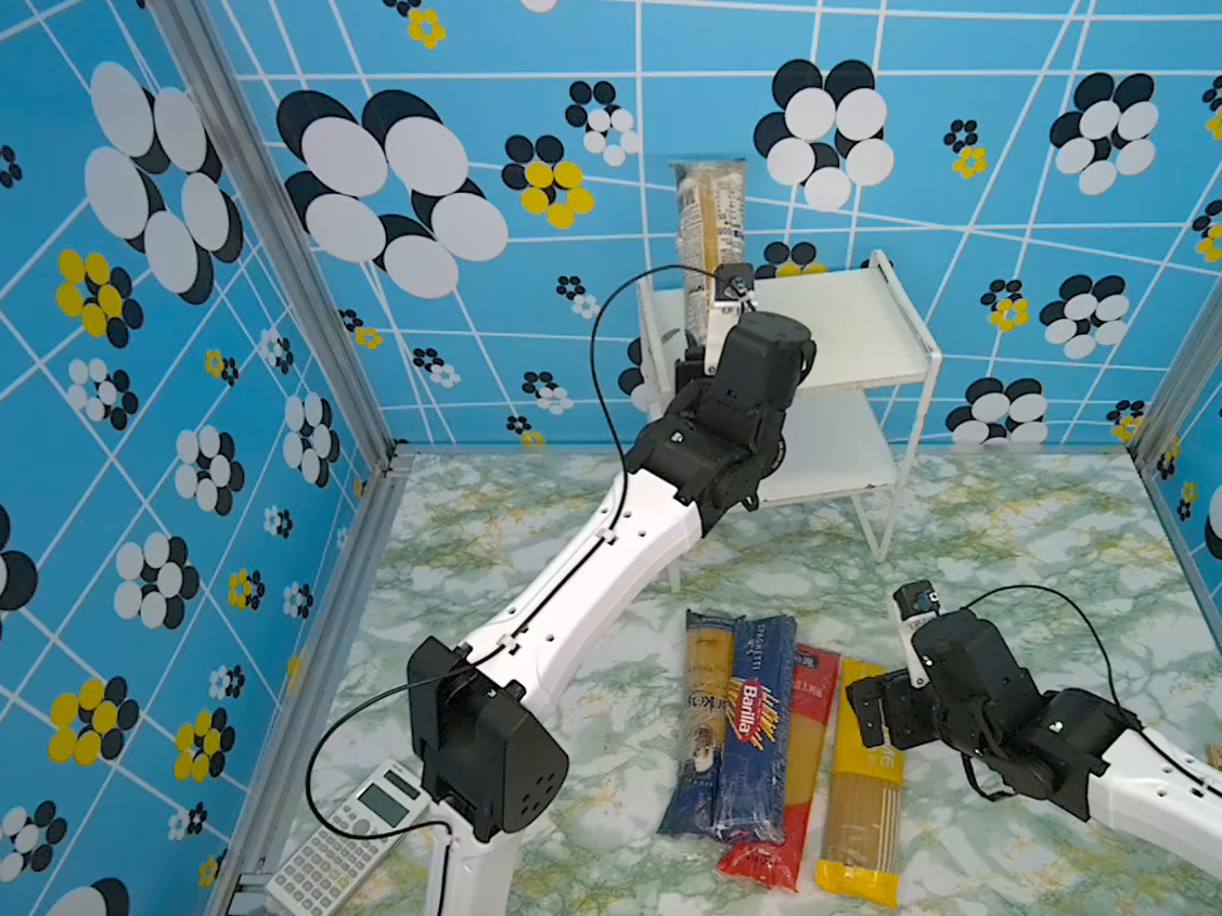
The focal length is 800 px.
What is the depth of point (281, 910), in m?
0.810
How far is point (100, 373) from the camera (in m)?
0.713
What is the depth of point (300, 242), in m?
0.983
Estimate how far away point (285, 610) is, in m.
1.021
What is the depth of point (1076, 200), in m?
0.960
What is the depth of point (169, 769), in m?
0.812
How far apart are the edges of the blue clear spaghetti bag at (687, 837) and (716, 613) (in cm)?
27.1
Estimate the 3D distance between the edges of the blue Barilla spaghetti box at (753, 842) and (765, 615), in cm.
26.8
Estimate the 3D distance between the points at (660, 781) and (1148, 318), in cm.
87.6
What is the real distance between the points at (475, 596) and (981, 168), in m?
0.823
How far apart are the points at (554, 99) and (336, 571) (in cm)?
70.7
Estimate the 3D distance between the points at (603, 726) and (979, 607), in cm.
50.9
